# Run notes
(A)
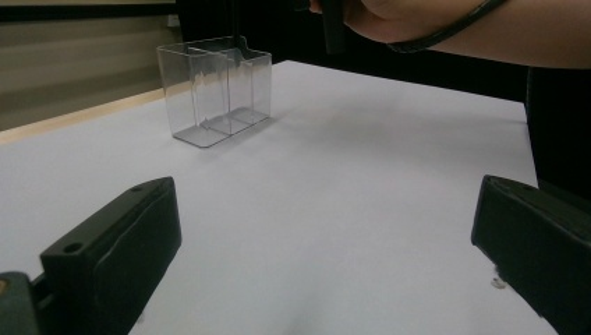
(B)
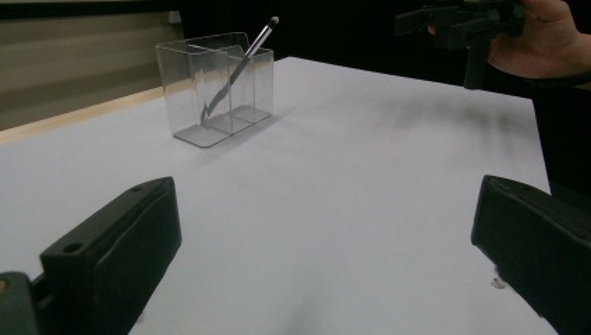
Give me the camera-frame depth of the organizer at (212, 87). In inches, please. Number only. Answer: 12.0
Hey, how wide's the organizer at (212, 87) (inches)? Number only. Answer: 5.1
